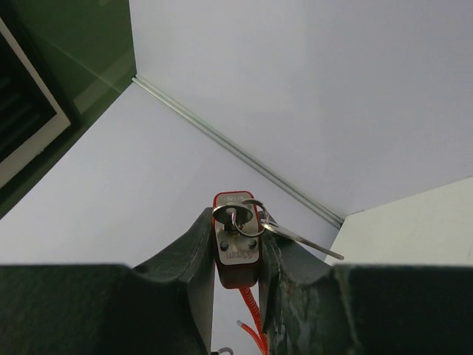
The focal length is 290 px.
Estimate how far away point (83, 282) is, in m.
0.033
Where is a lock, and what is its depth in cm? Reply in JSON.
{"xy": [239, 253], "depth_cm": 11.2}
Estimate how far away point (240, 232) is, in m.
0.111
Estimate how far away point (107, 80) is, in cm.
228.9
